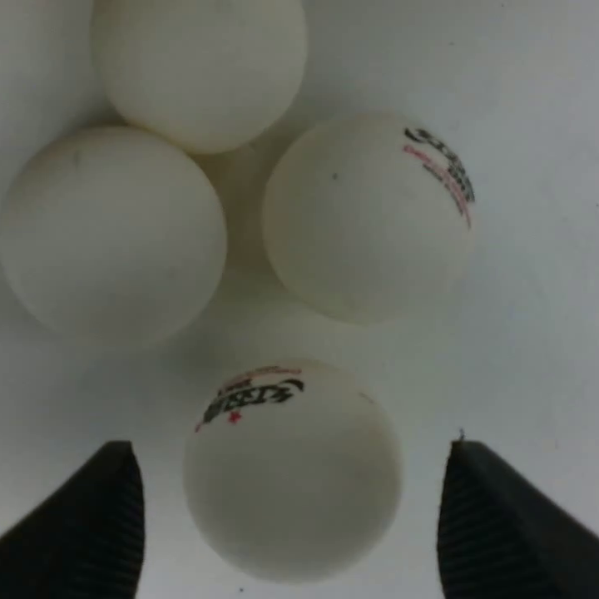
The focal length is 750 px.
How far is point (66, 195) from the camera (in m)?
0.12
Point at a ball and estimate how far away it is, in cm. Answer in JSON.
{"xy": [292, 464], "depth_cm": 12.2}
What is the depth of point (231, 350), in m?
0.16
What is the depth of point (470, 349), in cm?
16.4
